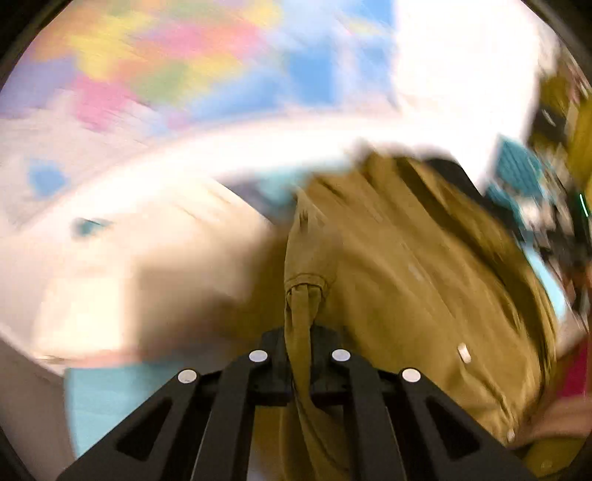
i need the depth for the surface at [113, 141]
About 0.274 meters.
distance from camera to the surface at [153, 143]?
Somewhere near 0.315 meters.
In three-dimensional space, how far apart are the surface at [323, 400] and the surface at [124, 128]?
My estimate is 0.456 meters.
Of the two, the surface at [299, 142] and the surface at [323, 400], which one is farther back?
The surface at [299, 142] is further away.
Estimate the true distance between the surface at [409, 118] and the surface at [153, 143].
They're about 0.566 meters apart.
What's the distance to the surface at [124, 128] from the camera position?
Around 0.269 meters.
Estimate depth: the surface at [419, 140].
Its depth is about 0.493 meters.
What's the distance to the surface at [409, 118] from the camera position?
Roughly 0.439 meters from the viewpoint.
